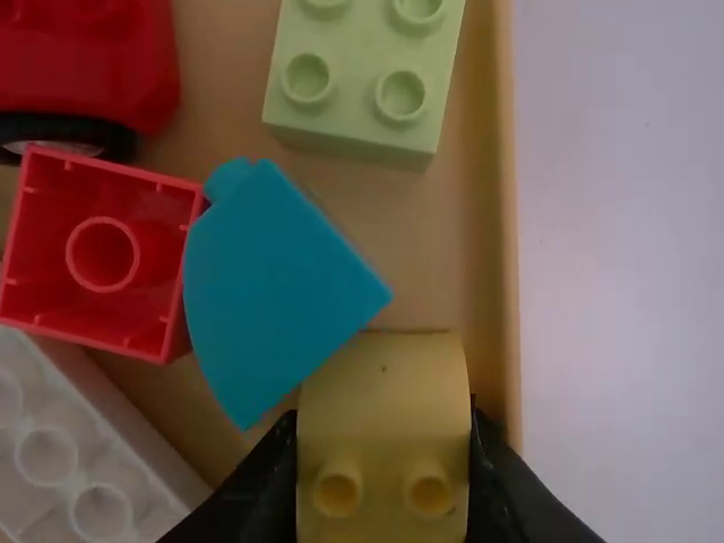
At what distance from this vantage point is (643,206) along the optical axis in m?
0.098

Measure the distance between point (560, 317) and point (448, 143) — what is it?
0.153ft

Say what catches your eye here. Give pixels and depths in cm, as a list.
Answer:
- yellow block (384,390): 8.2 cm
- wooden tray (510,226): 9.6 cm
- white block (89,487): 9.0 cm
- pale green block (362,85): 7.8 cm
- red block (102,256): 8.1 cm

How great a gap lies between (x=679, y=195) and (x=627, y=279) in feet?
0.072

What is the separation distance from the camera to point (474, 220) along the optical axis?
0.097 metres

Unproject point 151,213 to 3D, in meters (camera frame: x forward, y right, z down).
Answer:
(0.086, -0.043, -0.012)

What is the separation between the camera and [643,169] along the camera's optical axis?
0.098 metres

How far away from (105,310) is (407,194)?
6.6 cm

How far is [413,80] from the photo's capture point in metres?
0.077

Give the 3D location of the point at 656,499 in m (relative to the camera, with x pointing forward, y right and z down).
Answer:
(0.102, 0.067, 0.052)

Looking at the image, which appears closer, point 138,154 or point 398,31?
point 398,31

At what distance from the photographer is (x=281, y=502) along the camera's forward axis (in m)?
0.074

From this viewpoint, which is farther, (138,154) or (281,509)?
(138,154)

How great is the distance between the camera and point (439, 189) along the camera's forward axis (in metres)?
0.096

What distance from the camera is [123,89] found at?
0.077 m

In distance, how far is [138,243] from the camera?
76 millimetres

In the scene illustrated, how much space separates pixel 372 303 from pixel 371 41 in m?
0.047
